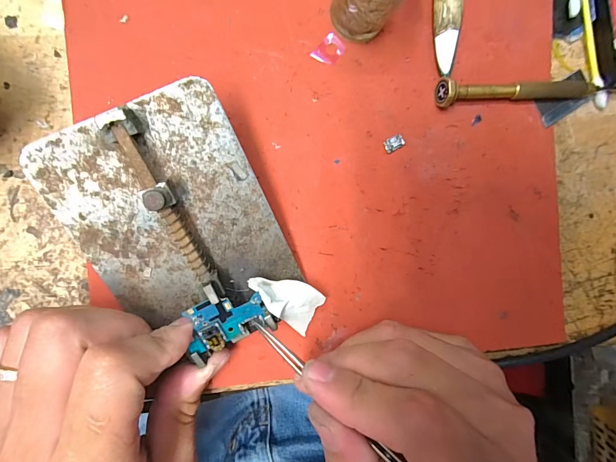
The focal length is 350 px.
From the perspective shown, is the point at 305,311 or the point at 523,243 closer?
the point at 305,311

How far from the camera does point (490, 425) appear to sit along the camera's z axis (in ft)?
0.42

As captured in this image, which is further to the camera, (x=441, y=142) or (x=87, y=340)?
(x=441, y=142)

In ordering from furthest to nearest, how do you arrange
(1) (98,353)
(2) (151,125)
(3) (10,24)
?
(3) (10,24) → (2) (151,125) → (1) (98,353)

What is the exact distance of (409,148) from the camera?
188 millimetres

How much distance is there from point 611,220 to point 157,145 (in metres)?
0.26

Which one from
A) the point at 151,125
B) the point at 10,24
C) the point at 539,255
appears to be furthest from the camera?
the point at 539,255

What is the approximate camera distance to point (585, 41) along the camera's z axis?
7.80 inches

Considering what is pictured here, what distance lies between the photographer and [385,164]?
187 mm

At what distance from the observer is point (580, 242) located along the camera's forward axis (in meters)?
0.21

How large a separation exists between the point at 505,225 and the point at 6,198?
0.26m

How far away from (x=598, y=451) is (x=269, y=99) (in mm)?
529

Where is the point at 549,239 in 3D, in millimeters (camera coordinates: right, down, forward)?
(140, 5, 201)

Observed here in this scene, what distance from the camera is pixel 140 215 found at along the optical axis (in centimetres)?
14.9

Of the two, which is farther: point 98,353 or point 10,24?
point 10,24

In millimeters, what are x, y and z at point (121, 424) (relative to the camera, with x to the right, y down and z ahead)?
(-64, 66, 118)

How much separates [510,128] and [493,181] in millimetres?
32

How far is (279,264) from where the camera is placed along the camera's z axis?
172mm

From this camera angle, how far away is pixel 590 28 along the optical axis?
0.20 m

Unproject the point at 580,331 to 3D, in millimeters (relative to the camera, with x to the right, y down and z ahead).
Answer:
(164, 61, 209)

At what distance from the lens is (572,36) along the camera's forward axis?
20.0 cm

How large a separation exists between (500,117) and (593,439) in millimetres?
436

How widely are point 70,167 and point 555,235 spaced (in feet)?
0.81
